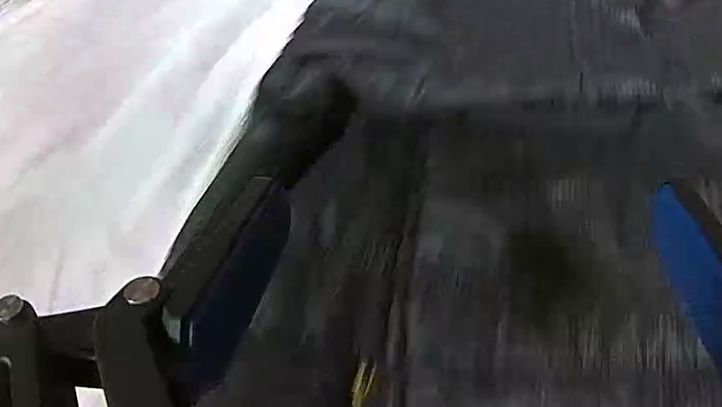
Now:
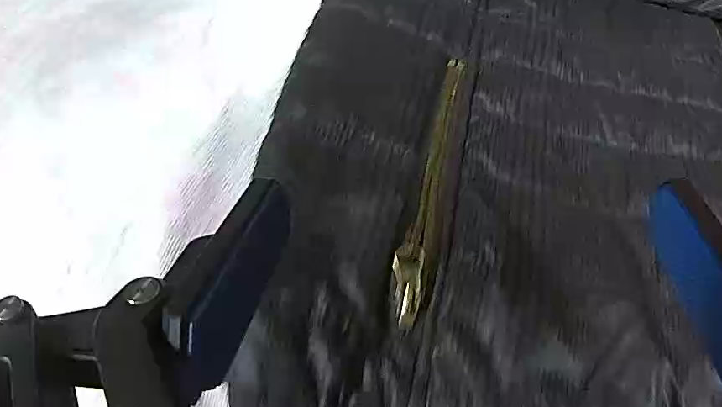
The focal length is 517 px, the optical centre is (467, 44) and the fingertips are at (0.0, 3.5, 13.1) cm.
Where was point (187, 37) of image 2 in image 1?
[49, 276]
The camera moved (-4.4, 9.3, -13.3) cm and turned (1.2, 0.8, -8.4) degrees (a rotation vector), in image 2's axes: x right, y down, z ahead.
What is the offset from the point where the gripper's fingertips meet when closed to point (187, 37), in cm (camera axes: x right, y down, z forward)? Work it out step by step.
Same point in image 1: (49, 276)
Lens distortion: too large to triangulate
Depth by eye ≈ 27.6 cm
Right of the camera ≈ -16.7 cm
Down from the camera ≈ -0.4 cm
From the fingertips = (right, down, depth) − fingertips = (-16.7, -0.4, 27.6) − (0.0, 3.5, 13.1) = (-16.7, -3.9, 14.5) cm
Would the fingertips close on that exact spot? no
